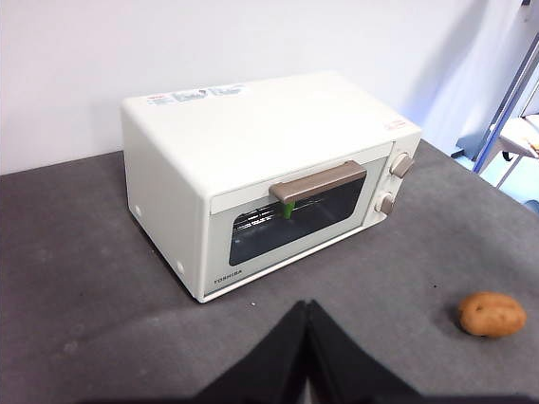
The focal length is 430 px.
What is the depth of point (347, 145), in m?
0.549
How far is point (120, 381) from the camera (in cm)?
47.9
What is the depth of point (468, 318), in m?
0.604
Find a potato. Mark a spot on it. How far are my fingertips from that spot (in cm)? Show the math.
Where the fingertips would meet: pixel (309, 331), depth ≈ 12.3 cm
Potato: pixel (491, 316), depth ≈ 59.5 cm
Ahead = object depth - fingertip depth = 59.5 - 12.3 = 47.2 cm
Right of the fingertips ≈ 25.3 cm
Down from the fingertips ≈ 9.2 cm
Straight-line distance = sqrt(ahead^2 + right^2 + down^2) = sqrt(47.2^2 + 25.3^2 + 9.2^2) = 54.3 cm
